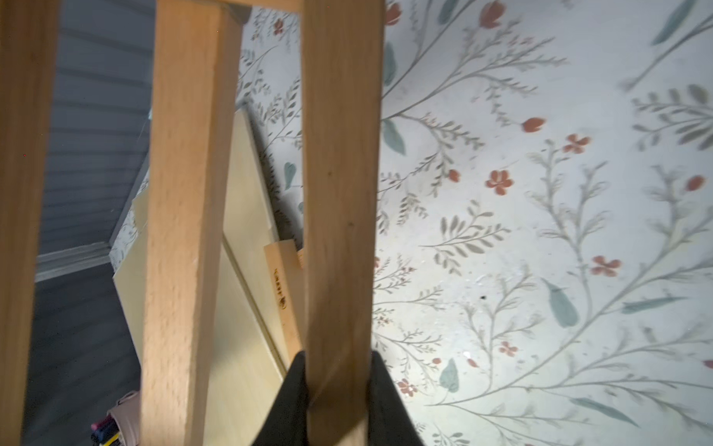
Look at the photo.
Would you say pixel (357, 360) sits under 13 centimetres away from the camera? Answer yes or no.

yes

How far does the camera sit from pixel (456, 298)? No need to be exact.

approx. 23 centimetres

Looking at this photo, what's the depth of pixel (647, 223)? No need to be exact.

approx. 17 centimetres

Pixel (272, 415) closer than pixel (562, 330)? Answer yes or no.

yes

